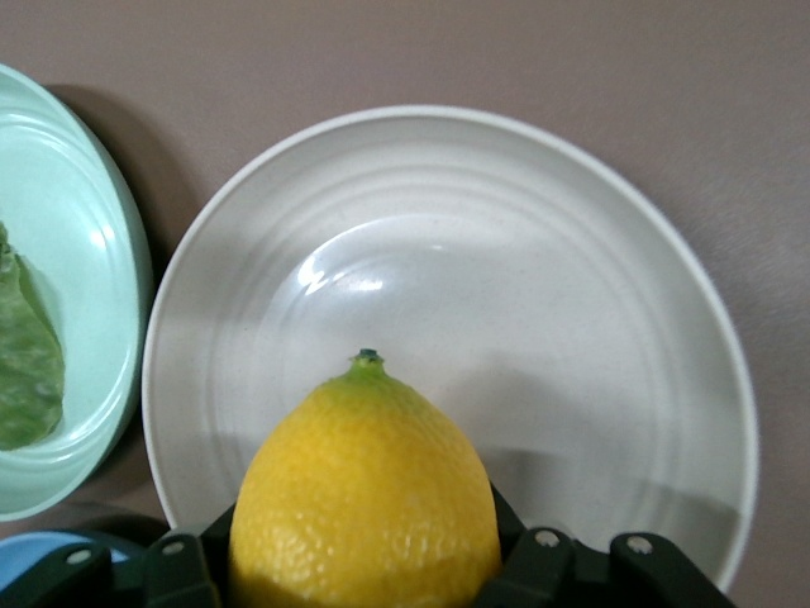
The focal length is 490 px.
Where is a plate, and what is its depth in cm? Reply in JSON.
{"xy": [453, 241], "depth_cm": 16.7}
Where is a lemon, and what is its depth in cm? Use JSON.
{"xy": [367, 507], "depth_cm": 9.7}
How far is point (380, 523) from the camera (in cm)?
9.5
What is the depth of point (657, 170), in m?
0.15
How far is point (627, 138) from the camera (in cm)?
15.3
